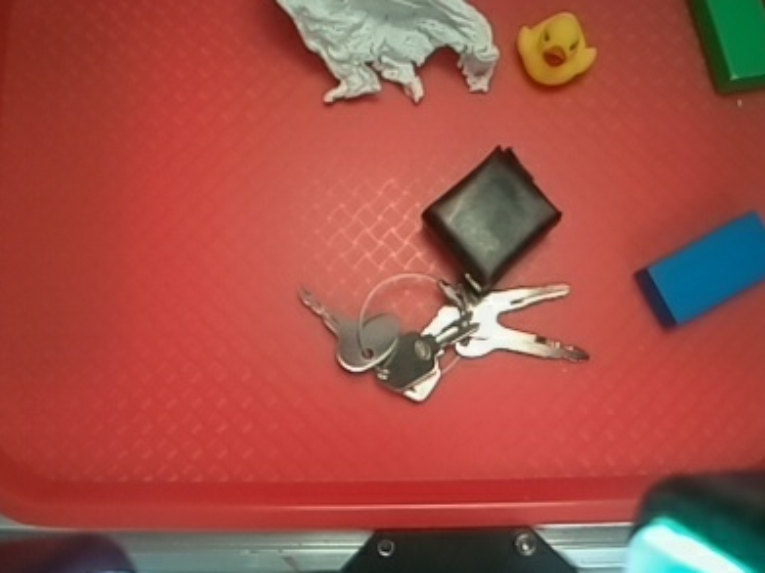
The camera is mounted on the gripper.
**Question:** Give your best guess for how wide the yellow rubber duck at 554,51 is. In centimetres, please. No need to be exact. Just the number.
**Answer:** 3

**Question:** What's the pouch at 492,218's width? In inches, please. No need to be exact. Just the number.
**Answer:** 2

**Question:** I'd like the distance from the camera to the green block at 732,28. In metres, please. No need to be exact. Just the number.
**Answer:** 0.30

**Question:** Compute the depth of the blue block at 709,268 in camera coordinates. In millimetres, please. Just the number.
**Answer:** 288

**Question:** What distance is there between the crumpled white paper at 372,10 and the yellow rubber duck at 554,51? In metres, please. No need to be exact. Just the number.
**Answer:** 0.09

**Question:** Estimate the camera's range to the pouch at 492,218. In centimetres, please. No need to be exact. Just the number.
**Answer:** 28

